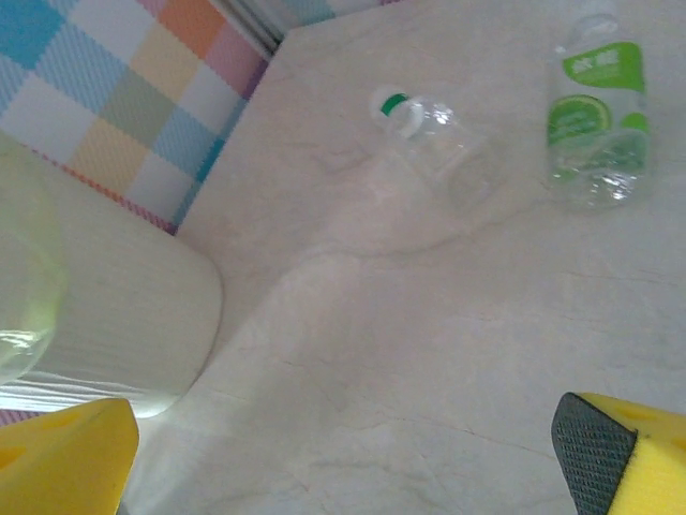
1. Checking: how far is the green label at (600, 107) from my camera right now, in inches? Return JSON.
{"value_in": 10.4}
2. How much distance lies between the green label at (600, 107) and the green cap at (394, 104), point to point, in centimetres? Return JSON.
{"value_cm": 18.4}
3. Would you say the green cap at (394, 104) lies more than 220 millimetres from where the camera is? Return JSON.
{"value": true}
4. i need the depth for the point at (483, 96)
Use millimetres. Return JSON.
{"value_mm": 400}
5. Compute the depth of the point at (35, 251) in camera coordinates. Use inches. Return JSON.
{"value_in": 13.2}
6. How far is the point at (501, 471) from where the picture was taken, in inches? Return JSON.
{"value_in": 10.4}
